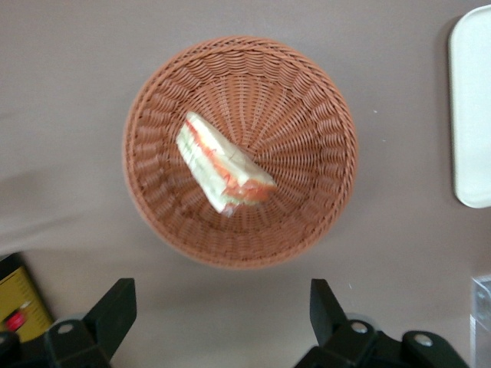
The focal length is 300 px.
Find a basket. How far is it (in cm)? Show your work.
Pixel: (308, 115)
Edges: (124, 152), (357, 152)
Size in pixels = 357 - 124 = 233 px
Physical size ≈ 28.6 cm
Depth = focal length · physical size / size in pixels = 300 · 28.6 / 233 = 36.8 cm
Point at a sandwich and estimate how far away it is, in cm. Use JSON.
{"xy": [223, 162], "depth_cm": 32.0}
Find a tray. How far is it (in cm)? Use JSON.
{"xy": [472, 115], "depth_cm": 40.1}
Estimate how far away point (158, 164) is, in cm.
40.7
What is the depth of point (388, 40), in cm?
37.9
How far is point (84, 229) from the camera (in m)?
0.456
